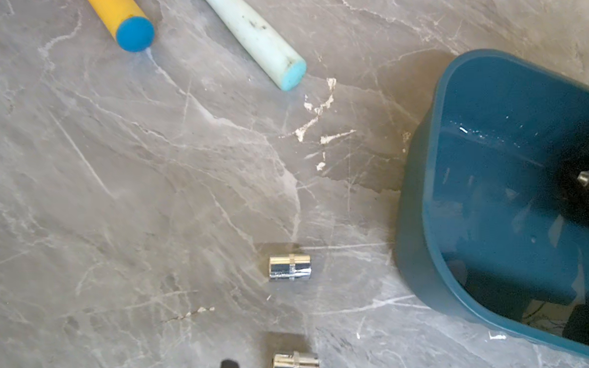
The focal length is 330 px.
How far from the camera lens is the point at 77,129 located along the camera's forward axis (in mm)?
221

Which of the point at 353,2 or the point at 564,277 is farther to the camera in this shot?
the point at 353,2

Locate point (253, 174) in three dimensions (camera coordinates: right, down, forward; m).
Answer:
(-0.026, -0.005, 0.226)

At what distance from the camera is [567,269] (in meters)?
0.228

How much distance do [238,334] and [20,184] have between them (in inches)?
5.80

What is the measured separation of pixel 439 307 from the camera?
7.33 inches

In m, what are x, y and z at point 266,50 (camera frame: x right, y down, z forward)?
(-0.017, -0.085, 0.239)

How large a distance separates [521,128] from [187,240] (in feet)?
0.830

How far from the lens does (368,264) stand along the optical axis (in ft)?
0.699

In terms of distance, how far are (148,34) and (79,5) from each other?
5.7cm

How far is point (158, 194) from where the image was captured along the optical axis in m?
0.213

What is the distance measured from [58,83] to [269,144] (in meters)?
0.136

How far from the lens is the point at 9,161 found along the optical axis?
0.208 metres

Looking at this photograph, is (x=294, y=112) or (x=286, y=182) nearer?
(x=286, y=182)

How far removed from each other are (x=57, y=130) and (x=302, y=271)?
0.553ft

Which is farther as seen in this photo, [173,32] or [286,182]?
[173,32]

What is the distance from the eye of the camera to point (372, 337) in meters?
0.196

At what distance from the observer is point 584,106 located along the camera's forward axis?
0.711 ft

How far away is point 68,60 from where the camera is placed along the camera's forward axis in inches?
9.36

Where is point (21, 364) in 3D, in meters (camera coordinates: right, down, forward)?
(-0.134, 0.084, 0.171)

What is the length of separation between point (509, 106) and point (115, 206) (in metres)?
0.270
